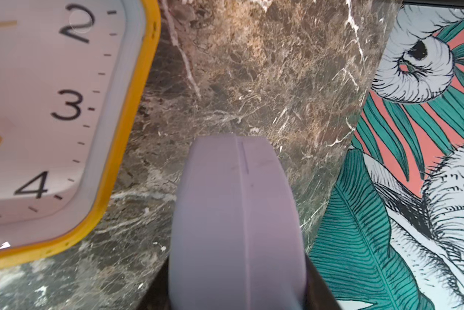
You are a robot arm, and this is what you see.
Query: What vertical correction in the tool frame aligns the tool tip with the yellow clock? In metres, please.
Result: 0.079 up
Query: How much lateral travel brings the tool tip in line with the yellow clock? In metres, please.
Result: 0.063 to the left
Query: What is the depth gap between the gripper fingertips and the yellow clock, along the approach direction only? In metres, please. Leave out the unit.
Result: 0.016
